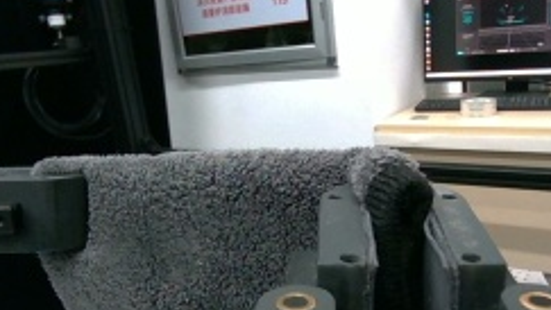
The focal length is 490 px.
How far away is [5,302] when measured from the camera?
159.7cm

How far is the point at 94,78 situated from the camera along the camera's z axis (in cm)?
165.5

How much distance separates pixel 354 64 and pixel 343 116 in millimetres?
162

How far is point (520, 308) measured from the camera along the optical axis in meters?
0.06

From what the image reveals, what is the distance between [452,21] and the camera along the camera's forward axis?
5.483 feet

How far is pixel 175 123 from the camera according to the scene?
1.94m

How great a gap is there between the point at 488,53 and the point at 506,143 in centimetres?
54.0

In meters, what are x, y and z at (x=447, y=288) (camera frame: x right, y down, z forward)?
(0.028, 0.021, 0.075)

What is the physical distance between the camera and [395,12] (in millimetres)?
1592

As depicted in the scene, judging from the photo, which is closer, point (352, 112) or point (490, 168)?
point (490, 168)

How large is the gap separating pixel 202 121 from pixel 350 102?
610 millimetres

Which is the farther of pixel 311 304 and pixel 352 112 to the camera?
pixel 352 112

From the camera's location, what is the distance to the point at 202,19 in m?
1.72

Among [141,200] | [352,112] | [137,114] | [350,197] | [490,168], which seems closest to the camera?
[350,197]

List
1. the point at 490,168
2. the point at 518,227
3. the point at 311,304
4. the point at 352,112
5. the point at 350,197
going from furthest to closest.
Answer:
the point at 352,112, the point at 518,227, the point at 490,168, the point at 350,197, the point at 311,304

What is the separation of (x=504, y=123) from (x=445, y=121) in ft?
0.59

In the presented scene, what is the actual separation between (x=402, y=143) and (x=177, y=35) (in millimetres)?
894

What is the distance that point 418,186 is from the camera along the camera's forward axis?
0.10m

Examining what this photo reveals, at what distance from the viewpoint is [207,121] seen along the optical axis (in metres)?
1.84

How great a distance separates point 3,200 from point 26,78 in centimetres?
152.9

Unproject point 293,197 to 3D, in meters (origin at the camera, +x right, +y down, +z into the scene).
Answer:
(0.005, 0.010, 0.116)

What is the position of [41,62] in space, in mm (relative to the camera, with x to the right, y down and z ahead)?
(-649, -258, 1510)

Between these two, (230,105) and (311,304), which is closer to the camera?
(311,304)
